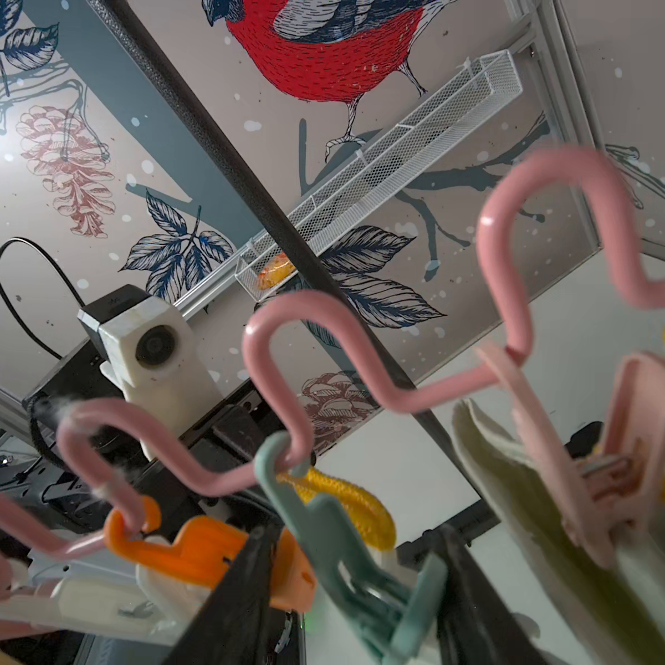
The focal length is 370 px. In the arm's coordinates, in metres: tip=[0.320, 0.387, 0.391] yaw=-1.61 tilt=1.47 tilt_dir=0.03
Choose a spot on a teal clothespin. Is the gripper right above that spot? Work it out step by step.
Teal clothespin: pixel (389, 622)
Where the gripper would land: (351, 542)
Offset right in the picture ≈ 0.008 m
Offset up in the picture ≈ -0.017 m
Picture right, in the arm's axes = (cos(yaw), sin(yaw)) = (cos(-1.61), sin(-1.61)) = (-0.039, -0.999)
Picture up, in the arm's axes = (-sin(yaw), cos(yaw)) = (0.999, -0.039)
Move = offset right · picture right + offset up · picture up = 0.008 · (-0.039, -0.999) + (-0.017) · (0.999, -0.039) = (-0.017, -0.007) m
Goal = tip + move = (0.320, 0.387) + (-0.017, -0.007) = (0.303, 0.380) m
Distance to move = √((-0.017)² + (-0.007)²) = 0.018 m
Lined up (within 0.02 m)? 0.018 < 0.02, so yes
